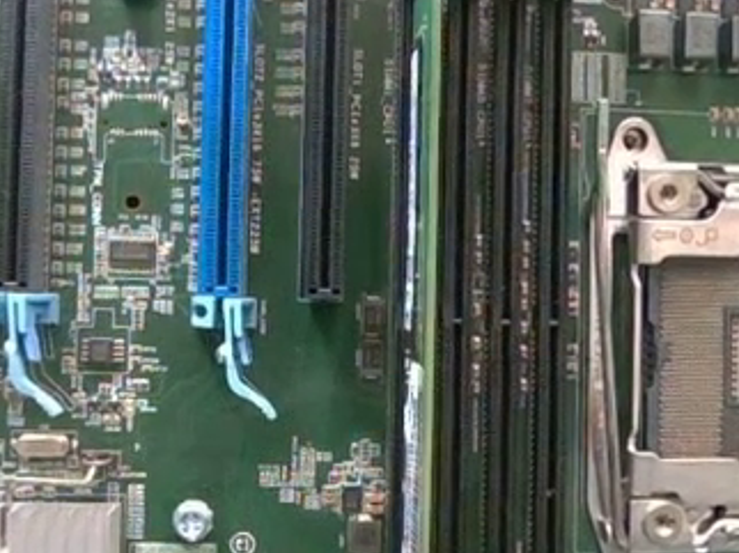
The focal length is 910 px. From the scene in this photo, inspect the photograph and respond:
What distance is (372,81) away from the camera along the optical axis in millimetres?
194

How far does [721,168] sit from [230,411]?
117 mm

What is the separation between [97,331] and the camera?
0.187m

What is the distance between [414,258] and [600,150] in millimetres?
45

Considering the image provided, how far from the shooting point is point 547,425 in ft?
0.621

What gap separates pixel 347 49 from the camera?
192 mm

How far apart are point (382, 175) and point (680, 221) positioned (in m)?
0.064

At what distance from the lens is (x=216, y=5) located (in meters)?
0.184

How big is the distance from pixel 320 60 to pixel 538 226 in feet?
0.189

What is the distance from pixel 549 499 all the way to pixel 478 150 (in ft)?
0.247

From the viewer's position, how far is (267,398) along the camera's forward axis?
7.45 inches

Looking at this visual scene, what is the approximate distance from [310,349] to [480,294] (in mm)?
38

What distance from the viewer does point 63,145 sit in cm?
18.9

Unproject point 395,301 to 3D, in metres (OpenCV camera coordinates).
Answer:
(0.006, 0.005, 0.191)

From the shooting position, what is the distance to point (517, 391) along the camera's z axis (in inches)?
7.46

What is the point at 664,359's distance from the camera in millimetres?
193

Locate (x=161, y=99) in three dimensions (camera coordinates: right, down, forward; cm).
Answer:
(-4.3, -3.7, 19.1)

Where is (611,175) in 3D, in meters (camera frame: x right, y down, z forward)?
(0.052, -0.022, 0.195)
